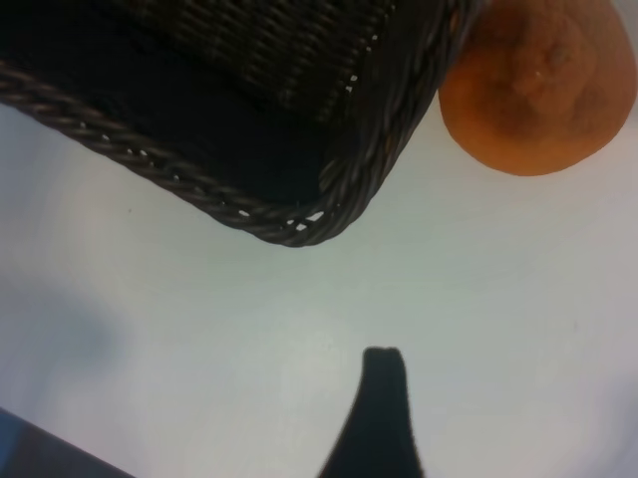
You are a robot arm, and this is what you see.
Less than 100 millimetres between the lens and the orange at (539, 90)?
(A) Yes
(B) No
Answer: B
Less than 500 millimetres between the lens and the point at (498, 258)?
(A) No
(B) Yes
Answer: B
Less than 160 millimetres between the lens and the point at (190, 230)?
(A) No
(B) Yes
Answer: A
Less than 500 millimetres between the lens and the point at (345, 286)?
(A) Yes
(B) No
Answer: A
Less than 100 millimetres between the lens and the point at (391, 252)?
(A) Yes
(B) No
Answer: B
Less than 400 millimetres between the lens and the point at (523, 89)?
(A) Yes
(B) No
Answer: A
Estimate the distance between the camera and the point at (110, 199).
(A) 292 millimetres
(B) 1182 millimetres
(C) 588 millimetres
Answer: A
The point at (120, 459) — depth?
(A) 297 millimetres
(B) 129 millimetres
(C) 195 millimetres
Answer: A
